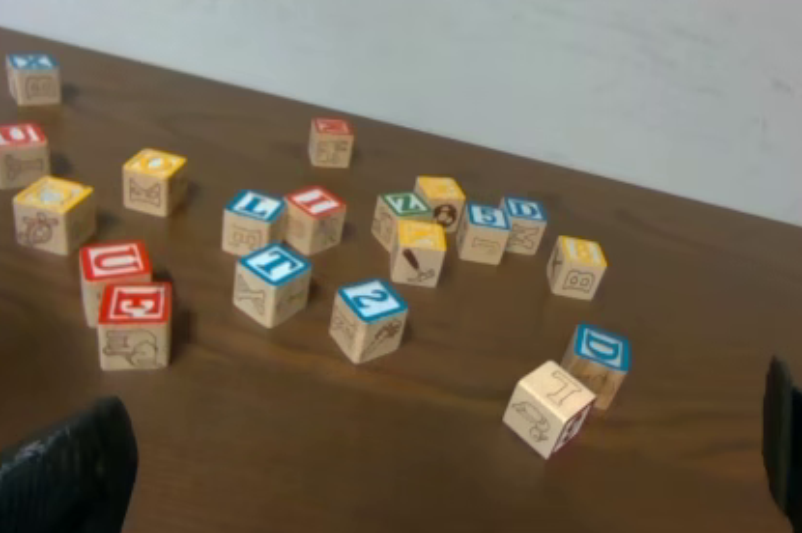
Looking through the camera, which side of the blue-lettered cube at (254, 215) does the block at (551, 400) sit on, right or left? right
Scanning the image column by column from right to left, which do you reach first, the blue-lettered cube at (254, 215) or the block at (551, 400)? the block
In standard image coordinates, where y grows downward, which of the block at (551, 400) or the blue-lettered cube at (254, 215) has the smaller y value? the blue-lettered cube
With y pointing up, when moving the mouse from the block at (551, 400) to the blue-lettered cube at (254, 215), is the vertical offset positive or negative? positive
